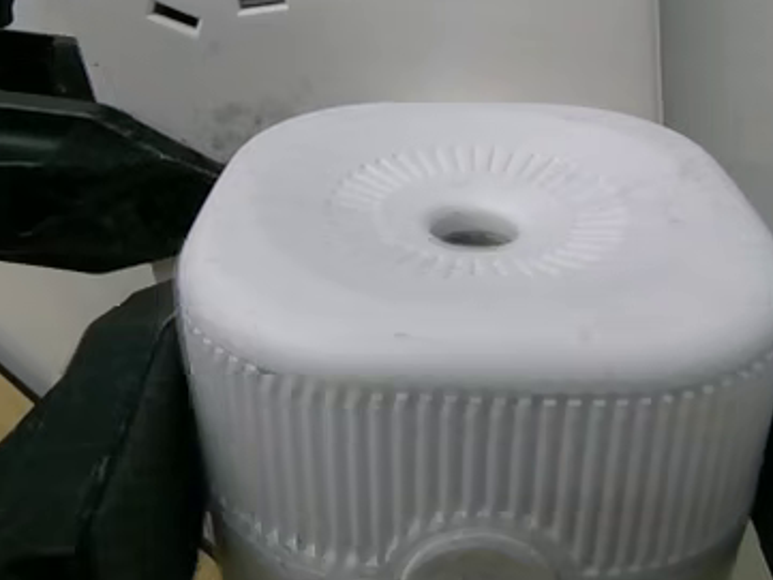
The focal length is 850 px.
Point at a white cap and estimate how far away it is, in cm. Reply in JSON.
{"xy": [487, 330], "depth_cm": 6.5}
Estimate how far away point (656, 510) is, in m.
0.069
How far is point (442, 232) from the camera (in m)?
0.089
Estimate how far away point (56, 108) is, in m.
0.126
